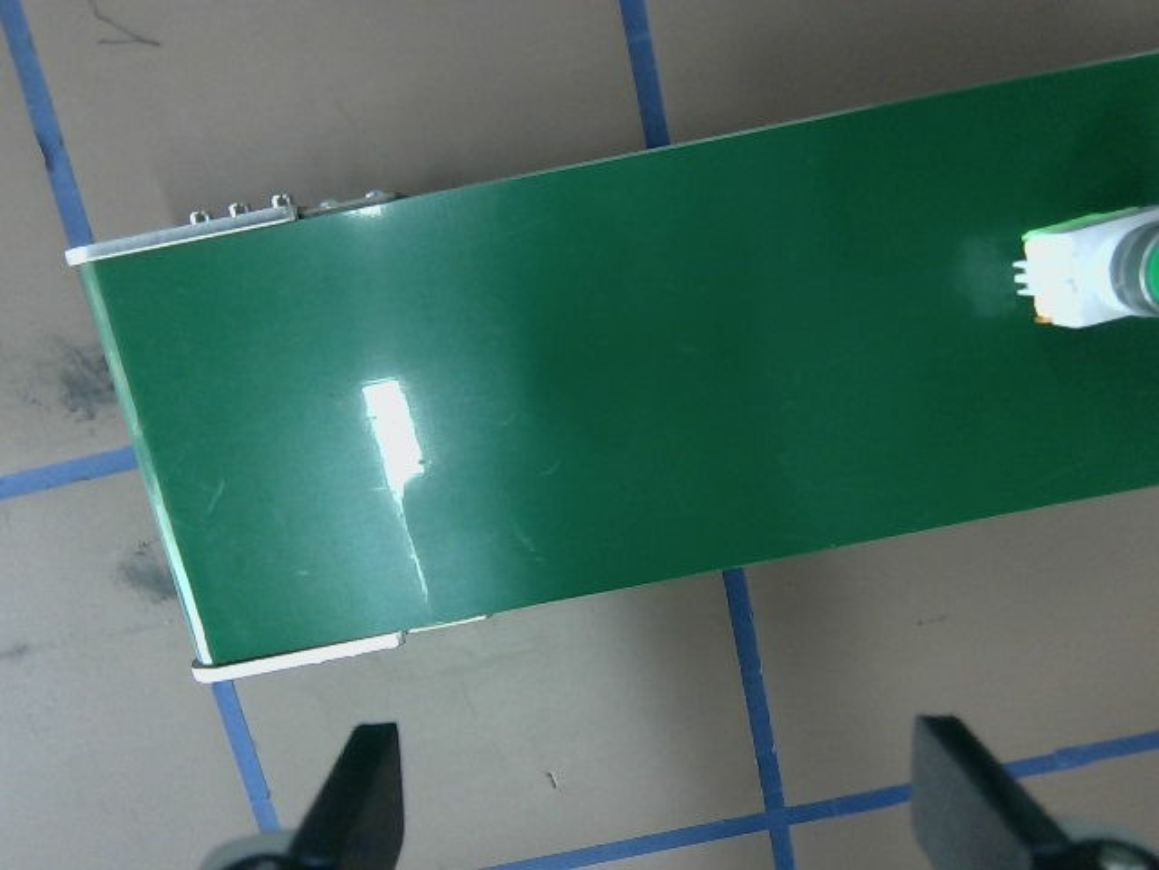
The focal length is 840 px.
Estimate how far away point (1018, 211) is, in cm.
28.9
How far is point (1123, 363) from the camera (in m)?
0.30
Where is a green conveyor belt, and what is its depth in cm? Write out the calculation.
Location: (600, 401)
Edges: (612, 159), (695, 573)
Size in pixels = √((695 - 612)² + (573 - 159)²) = 422 px
Real size ≈ 14.9 cm
Distance from the camera = focal length · real size / size in pixels = 840 · 14.9 / 422 = 29.7 cm
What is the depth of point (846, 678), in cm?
39.5
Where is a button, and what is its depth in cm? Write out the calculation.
Location: (1092, 276)
Edges: (1083, 218), (1097, 323)
Size in pixels = √((1097 - 1083)² + (323 - 218)²) = 106 px
Real size ≈ 3.4 cm
Distance from the camera = focal length · real size / size in pixels = 840 · 3.4 / 106 = 26.9 cm
